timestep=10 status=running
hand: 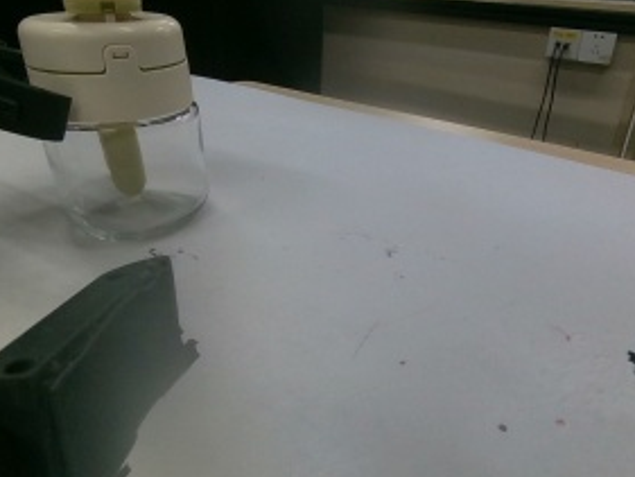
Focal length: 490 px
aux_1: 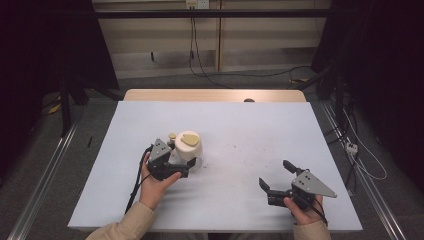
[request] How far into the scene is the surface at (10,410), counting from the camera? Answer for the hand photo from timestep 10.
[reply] 6.0 centimetres
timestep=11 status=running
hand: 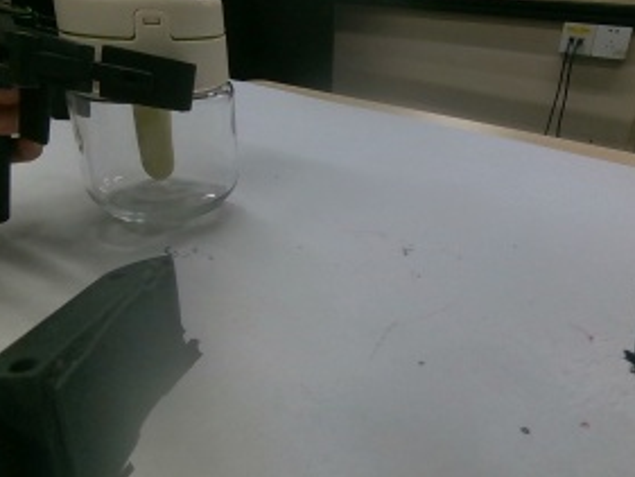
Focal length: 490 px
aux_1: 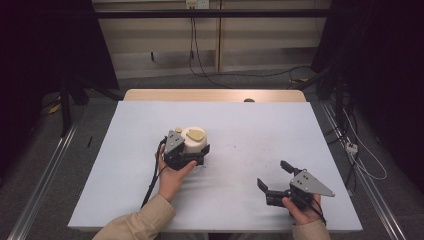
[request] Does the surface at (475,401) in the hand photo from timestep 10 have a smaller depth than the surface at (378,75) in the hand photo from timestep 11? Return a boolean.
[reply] true
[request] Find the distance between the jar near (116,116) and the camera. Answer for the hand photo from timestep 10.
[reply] 25.6 centimetres
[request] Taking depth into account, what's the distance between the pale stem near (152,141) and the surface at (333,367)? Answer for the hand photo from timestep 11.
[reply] 15.2 centimetres
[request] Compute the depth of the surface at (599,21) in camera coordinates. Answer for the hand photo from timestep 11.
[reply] 124.2 centimetres
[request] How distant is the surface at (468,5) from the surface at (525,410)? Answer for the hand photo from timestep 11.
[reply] 149.2 centimetres
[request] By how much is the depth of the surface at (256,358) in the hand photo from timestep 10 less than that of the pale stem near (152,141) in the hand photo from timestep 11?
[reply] 5.7 centimetres
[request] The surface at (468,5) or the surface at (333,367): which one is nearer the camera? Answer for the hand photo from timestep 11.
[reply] the surface at (333,367)
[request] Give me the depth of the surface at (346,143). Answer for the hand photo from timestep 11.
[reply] 42.3 centimetres
